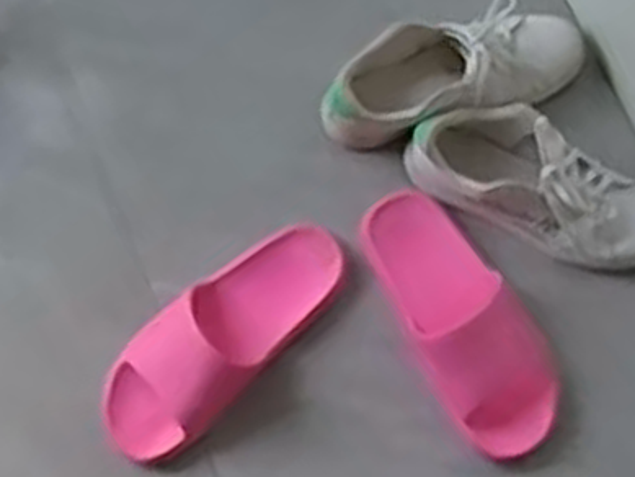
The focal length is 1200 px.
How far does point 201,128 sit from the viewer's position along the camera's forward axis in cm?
116.7

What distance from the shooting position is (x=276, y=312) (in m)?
1.07

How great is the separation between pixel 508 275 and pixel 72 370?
401 millimetres

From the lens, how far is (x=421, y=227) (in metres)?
1.09

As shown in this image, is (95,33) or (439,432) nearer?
(439,432)

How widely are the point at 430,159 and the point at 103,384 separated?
0.35 m

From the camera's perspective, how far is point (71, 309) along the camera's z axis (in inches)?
43.85

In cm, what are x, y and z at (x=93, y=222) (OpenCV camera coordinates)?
(-20.7, -1.5, 113.6)

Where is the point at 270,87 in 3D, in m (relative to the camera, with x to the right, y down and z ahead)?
(-0.046, -0.149, 1.180)

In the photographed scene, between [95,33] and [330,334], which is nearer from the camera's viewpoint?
[330,334]

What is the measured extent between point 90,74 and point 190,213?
0.618ft

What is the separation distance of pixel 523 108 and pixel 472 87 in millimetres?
50

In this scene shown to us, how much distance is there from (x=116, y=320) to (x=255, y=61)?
289 mm

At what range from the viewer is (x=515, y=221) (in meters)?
1.07

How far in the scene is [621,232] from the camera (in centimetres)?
104.7

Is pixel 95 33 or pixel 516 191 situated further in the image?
pixel 95 33

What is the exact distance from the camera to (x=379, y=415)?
105.5 centimetres

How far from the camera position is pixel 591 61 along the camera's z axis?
1125 mm

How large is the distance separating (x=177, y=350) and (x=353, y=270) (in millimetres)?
172

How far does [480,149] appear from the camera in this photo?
112.6 centimetres

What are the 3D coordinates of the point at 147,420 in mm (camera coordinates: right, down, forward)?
(-145, 156, 1060)
